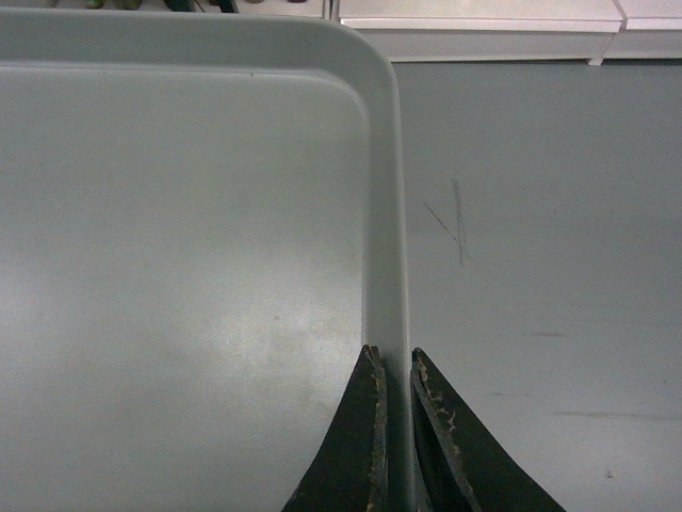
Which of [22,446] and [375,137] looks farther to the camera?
[375,137]

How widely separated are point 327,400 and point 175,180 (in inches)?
3.19

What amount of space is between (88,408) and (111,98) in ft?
0.344

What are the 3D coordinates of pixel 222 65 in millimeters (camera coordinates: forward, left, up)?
(151, 45, 70)

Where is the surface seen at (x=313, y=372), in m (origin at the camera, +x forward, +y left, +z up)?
(0.104, 0.008, -0.027)

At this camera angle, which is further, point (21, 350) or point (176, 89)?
point (176, 89)

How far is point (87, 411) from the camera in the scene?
99 millimetres

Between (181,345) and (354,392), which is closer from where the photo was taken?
(354,392)

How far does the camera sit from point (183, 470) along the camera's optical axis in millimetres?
94

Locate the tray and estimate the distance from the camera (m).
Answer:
(191, 268), 0.116 m

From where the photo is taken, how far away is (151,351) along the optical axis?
0.105 meters

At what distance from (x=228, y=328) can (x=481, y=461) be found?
0.068 metres

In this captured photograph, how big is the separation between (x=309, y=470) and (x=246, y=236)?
0.073 meters

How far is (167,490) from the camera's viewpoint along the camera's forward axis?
9.3 cm

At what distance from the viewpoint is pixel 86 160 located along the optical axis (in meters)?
0.134

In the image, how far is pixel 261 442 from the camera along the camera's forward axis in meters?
0.097

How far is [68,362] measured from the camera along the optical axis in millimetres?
104

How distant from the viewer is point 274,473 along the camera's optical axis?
0.095 meters
